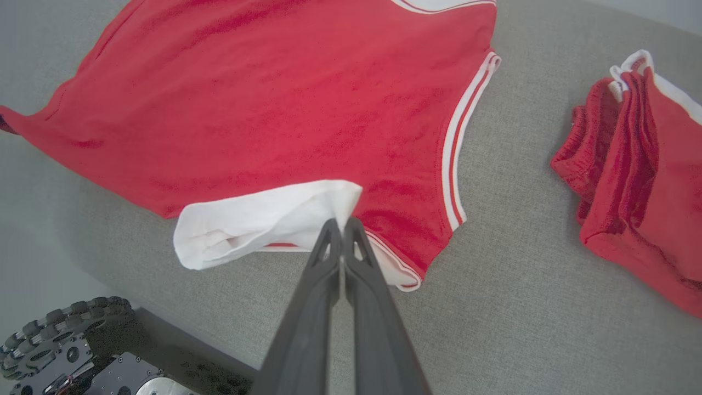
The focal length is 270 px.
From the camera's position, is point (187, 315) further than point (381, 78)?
No

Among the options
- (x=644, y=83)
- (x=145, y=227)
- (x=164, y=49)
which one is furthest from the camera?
(x=164, y=49)

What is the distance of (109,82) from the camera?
282mm

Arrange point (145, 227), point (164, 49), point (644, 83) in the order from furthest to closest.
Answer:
point (164, 49) → point (145, 227) → point (644, 83)

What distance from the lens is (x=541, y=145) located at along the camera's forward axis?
0.775 ft

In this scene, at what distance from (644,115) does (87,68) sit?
1.761ft

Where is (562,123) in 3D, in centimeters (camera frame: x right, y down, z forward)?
(19.4, -8.7, 24.2)

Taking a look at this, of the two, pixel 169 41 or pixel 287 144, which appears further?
pixel 169 41

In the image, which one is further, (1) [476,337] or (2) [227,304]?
(2) [227,304]

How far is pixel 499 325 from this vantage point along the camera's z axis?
209 mm

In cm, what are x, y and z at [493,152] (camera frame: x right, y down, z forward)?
(12.5, -5.7, 23.6)

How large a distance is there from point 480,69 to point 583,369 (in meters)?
0.271

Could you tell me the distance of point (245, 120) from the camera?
0.257m

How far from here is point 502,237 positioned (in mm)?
221

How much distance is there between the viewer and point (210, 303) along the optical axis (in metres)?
0.237

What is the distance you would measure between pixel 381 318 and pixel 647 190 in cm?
22.5

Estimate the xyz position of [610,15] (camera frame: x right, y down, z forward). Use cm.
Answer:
(28.8, -22.5, 27.7)

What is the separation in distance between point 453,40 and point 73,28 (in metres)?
0.458

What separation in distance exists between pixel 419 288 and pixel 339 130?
156 mm

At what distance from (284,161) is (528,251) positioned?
223mm

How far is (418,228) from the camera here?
0.733 ft

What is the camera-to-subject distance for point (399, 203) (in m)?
0.226

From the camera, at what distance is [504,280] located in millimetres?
214
